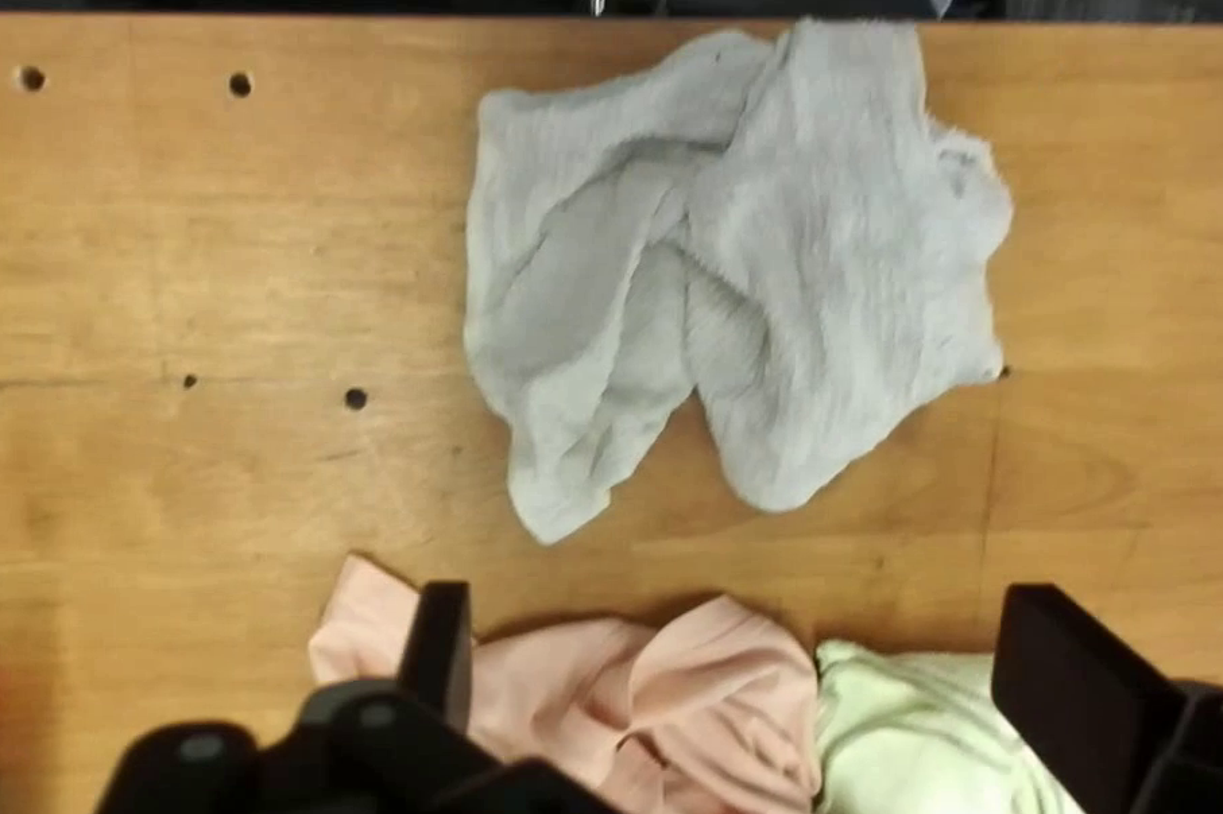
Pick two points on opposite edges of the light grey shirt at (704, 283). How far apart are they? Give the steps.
Real size ~ 22.1 cm
Endpoints: (465, 347), (1013, 202)
Apparent size = sqrt((1013 - 465)**2 + (347 - 202)**2) = 567 px
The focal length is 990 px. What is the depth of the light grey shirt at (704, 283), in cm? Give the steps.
Distance = focal length * real size / apparent size = 990 * 22.1 / 567 = 38.6 cm
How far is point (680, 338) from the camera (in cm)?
41.5
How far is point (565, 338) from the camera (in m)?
0.402
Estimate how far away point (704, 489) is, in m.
0.447
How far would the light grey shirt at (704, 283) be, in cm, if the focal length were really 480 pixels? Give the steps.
Distance = focal length * real size / apparent size = 480 * 22.1 / 567 = 18.7 cm
